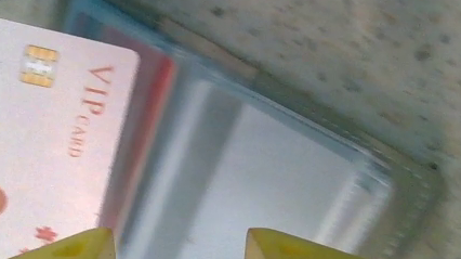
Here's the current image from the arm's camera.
Is the red card seen at [153, 112] more than 0.021 meters out of line with the gripper's direction of pointing? Reply YES or NO.
NO

Pretend the robot grabs the red card seen at [153, 112] and brings it to the pale pink VIP credit card seen at [26, 142]. Does the gripper carry it left or right in the frame?
left

